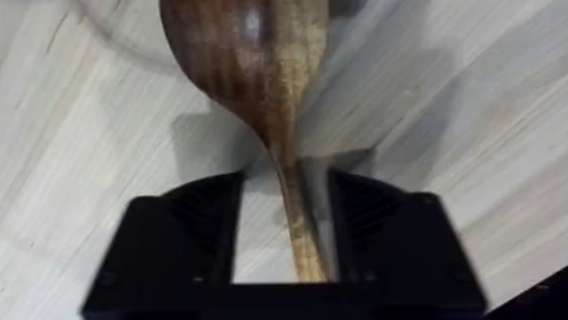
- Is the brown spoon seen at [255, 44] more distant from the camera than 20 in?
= no
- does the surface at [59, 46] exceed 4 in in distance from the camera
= yes
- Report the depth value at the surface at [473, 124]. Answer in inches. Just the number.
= 7.9
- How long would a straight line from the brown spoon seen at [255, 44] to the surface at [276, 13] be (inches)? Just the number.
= 0.6
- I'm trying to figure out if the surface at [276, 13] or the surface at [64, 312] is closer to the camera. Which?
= surface at [276, 13]
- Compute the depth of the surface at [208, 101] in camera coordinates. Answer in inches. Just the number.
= 7.3
